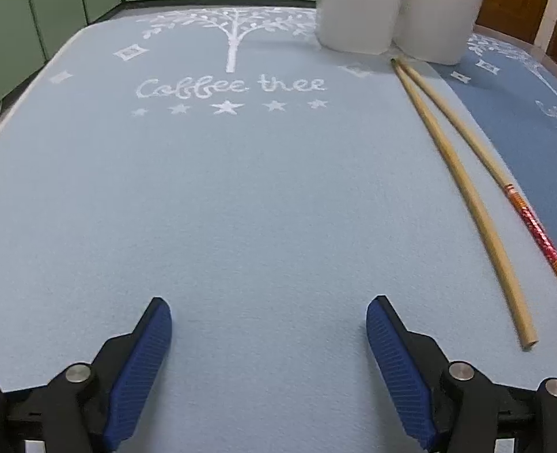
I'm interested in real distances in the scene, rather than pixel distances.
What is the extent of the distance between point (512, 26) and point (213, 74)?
9.768 feet

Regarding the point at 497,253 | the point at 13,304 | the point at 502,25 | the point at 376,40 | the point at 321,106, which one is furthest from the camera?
the point at 502,25

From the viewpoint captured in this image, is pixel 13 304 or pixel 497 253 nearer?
pixel 13 304

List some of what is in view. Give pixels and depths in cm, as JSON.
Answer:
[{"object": "red patterned handle", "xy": [540, 232], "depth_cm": 15.8}, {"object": "light blue mat", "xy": [154, 221], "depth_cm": 15.2}]

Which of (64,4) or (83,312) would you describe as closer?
(83,312)

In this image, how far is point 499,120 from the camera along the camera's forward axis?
227 mm

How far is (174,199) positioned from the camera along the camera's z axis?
161 millimetres

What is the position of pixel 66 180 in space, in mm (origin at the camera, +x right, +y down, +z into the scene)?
(-114, -23, 165)

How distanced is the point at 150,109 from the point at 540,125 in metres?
0.307

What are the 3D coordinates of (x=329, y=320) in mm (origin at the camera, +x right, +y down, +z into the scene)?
(19, 35, 129)

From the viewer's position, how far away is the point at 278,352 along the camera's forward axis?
0.120 m

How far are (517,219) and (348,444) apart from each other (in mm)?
147

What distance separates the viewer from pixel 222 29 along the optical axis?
0.946ft

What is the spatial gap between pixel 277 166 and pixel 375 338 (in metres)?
0.100

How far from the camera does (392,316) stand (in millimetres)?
104

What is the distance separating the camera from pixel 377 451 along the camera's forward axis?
0.098 meters

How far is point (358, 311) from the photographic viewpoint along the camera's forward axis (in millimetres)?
131

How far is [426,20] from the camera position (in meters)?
0.247
